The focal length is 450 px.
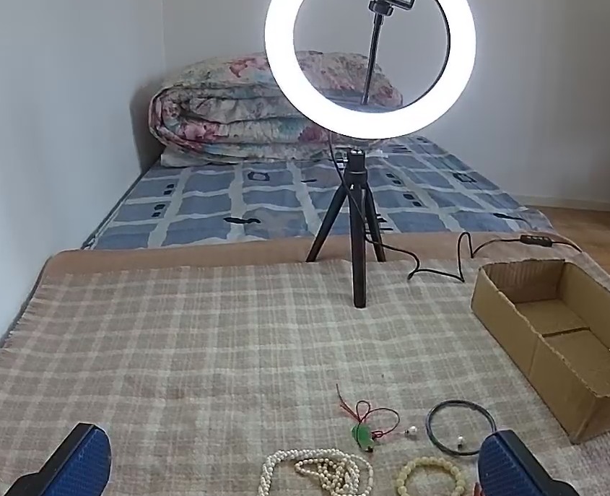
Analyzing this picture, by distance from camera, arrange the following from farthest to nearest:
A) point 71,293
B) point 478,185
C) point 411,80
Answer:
1. point 411,80
2. point 478,185
3. point 71,293

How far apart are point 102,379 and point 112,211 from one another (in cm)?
66.3

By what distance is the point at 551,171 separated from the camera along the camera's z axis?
6.342ft

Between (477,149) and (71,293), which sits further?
(477,149)

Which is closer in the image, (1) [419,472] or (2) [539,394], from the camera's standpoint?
(1) [419,472]

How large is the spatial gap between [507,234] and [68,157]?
85.0 cm

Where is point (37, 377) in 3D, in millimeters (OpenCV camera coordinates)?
(-306, 139, 426)

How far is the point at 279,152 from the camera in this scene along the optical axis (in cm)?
131.3

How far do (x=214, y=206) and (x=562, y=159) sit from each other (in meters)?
1.78

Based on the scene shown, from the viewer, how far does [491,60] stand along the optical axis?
66.75 inches

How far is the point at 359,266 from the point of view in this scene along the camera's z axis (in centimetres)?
59.3

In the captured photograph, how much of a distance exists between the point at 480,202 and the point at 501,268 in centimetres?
53.9

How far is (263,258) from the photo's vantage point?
697mm

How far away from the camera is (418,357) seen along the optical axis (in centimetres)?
48.0

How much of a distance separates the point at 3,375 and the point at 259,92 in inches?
40.04

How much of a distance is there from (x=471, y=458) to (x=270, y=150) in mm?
1100

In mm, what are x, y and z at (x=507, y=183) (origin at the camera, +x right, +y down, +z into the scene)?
(957, -325, 1949)

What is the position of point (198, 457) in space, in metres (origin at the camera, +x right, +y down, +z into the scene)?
(-0.093, 0.180, 0.348)

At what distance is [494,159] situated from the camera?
74.51 inches

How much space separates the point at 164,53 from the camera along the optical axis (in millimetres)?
1584

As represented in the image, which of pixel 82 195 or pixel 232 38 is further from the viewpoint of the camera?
pixel 232 38

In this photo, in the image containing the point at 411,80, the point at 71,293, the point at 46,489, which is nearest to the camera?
the point at 46,489

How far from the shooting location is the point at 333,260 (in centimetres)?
68.8
